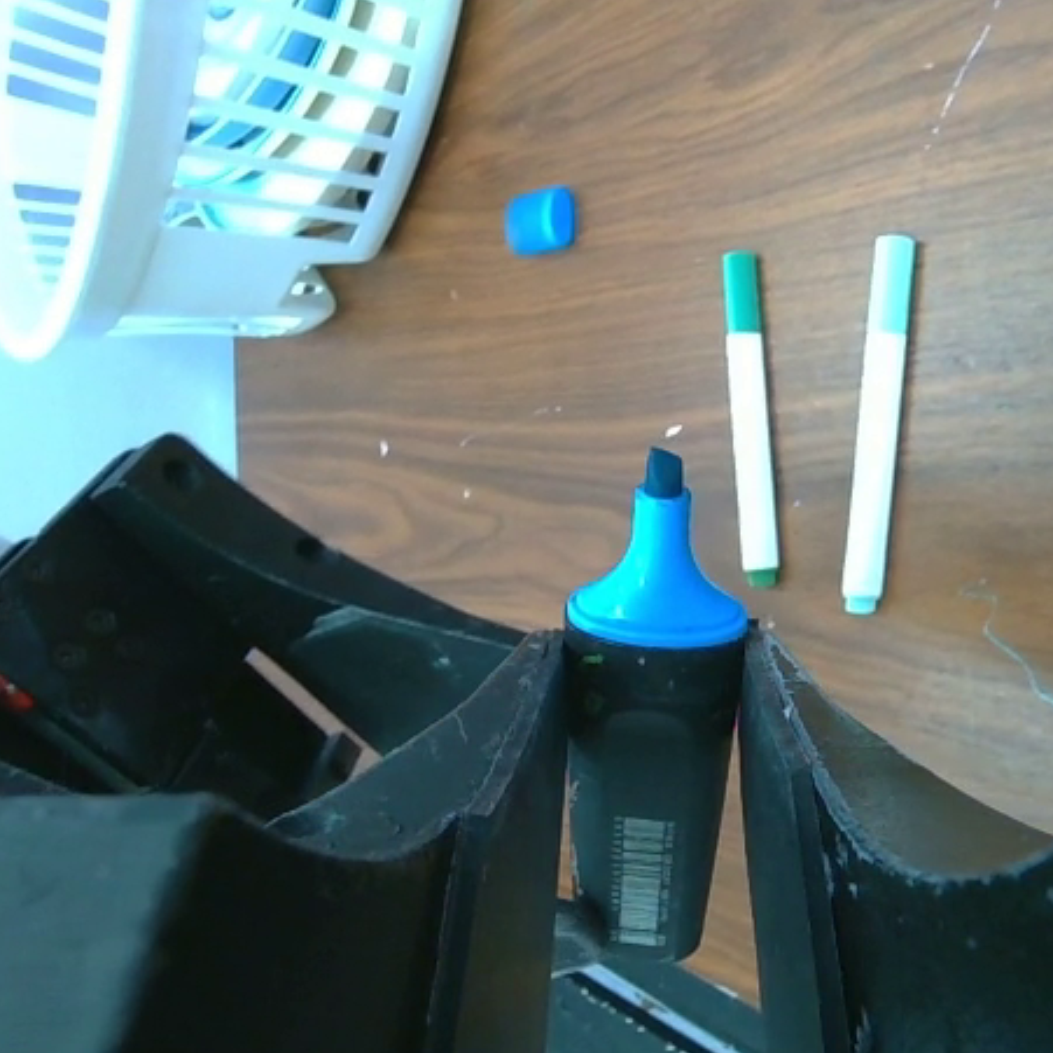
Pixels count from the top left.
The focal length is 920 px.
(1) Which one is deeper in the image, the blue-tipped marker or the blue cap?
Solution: the blue cap
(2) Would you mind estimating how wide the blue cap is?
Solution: about 3.4 cm
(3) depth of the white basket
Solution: about 37.1 cm
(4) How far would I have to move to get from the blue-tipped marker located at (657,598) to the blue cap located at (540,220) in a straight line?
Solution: about 30.9 cm
